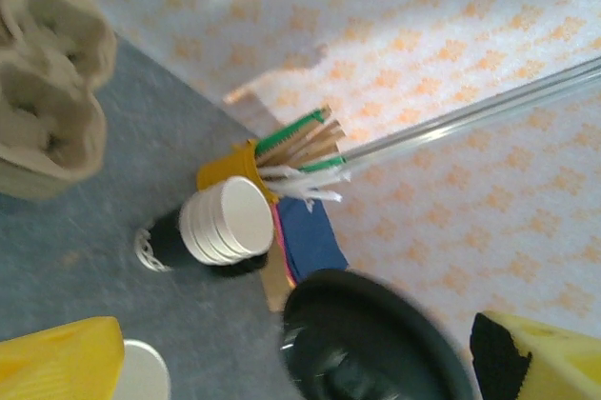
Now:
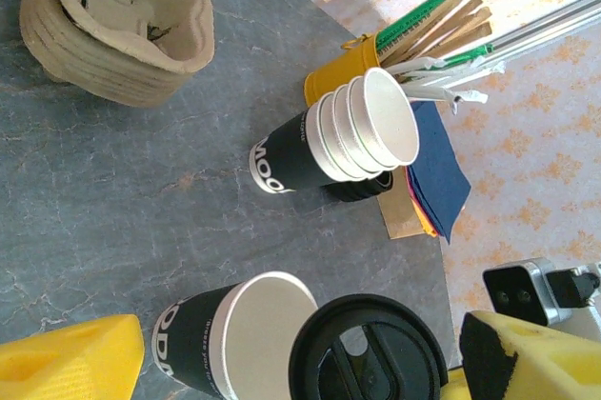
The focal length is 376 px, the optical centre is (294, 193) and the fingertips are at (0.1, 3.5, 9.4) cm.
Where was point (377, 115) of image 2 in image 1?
[232, 216]
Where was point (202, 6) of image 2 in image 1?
[97, 125]
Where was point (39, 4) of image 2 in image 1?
out of view
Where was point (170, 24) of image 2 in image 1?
[68, 137]
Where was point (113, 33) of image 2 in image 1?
[12, 150]
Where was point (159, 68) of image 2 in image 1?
[48, 175]
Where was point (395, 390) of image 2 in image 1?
out of view
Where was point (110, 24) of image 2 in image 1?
[12, 140]
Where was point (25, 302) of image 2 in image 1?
out of view
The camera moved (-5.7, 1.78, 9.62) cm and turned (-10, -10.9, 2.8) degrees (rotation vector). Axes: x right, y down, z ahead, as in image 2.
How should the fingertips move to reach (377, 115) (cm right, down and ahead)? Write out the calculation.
Match in image 1: (232, 216)
Lens distortion: small
Corrected for the turn = (232, 216) rotated by (10, 10.9, -2.8) degrees = (304, 151)
Parallax in x = 304 - 377 = -73 px
Pixels from centre = 304 - 294 = 10 px
Depth = (focal length · move right - pixels from centre · move ahead) / parallax = (376 · (-5.7) - 10 · 9.62) / (-73) = (-2143.2 - 96.2) / (-73) = -2239.4 / (-73) = 30.7 cm
Right of the camera = (x - centre x) · depth / focal length = (377 - 294) · 30.7 / 376 = 6.8 cm
Down from the camera = (y - centre y) · depth / focal length = (115 - 193) · 30.7 / 376 = -6.4 cm
From the fingertips = (right, down, depth) - fingertips = (6.8, -6.4, 30.7) - (0.1, 3.5, 9.4) = (6.7, -9.9, 21.3) cm
Between the fingers? no
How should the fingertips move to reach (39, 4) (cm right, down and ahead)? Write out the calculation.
Match in image 1: out of view, so can't triangulate
Estimated depth ≈ 20.4 cm
Right of the camera ≈ -14.0 cm
Down from the camera ≈ -10.4 cm
From the fingertips = (right, down, depth) - fingertips = (-14.0, -10.4, 20.4) - (0.1, 3.5, 9.4) = (-14.1, -13.9, 11.0) cm
Between the fingers? no
